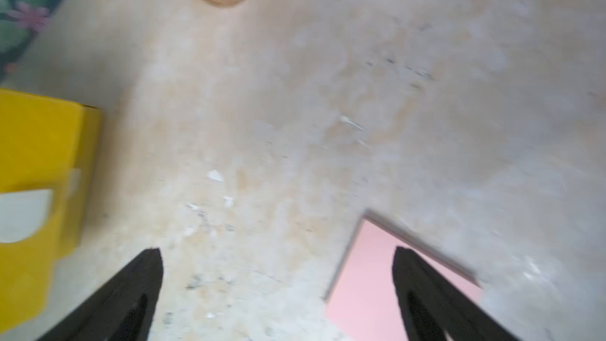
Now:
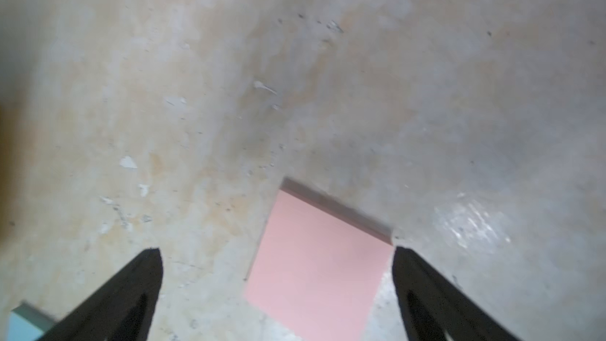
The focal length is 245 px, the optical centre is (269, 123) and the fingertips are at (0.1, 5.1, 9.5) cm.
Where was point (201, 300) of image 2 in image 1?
[277, 311]
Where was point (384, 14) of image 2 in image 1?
[477, 66]
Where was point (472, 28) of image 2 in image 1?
[572, 87]
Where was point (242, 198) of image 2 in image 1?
[324, 222]
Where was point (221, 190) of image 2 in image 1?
[303, 211]
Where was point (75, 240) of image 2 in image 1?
[162, 238]
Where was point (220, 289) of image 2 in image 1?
[296, 303]
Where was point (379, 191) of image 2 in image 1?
[465, 233]
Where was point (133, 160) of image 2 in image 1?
[219, 174]
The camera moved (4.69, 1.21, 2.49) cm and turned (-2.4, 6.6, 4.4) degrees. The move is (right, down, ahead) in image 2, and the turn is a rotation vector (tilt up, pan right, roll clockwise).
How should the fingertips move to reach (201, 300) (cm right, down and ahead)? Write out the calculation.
Match in image 1: (277, 311)
Lens distortion: small
With the camera's turn undone = (277, 311) rotated by (2.4, -6.6, -4.4) degrees = (263, 295)
Disparity in x = 263 - 201 = 62 px
Pixels from centre = 263 - 269 = -6 px
Depth = (focal length * move right - pixels from centre * move ahead) / disparity = (245 * 4.69 - (-6) * 2.49) / 62 = (1149.05 - (-14.94)) / 62 = 1163.99 / 62 = 18.8 cm
Right of the camera: about -5.3 cm
Down from the camera: about 12.8 cm
Offset = (right, down, depth) - fingertips = (-5.3, 12.8, 18.8) - (0.1, 5.1, 9.5) = (-5.4, 7.7, 9.3) cm
If I closed now, would that point be between the fingertips? no
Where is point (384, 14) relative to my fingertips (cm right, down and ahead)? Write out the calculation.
Match in image 1: (477, 66)
Lens distortion: small
With the camera's turn undone = (477, 66) rotated by (2.4, -6.6, -4.4) degrees = (430, 47)
Disparity in x = 430 - 384 = 46 px
Pixels from centre = 430 - 269 = 161 px
Depth = (focal length * move right - pixels from centre * move ahead) / disparity = (245 * 4.69 - 161 * 2.49) / 46 = (1149.05 - 400.89) / 46 = 748.16 / 46 = 16.3 cm
Right of the camera: about 7.6 cm
Down from the camera: about -6.8 cm
Offset = (right, down, depth) - fingertips = (7.6, -6.8, 16.3) - (0.1, 5.1, 9.5) = (7.5, -11.9, 6.8) cm
If I closed now, would that point be between the fingertips? no
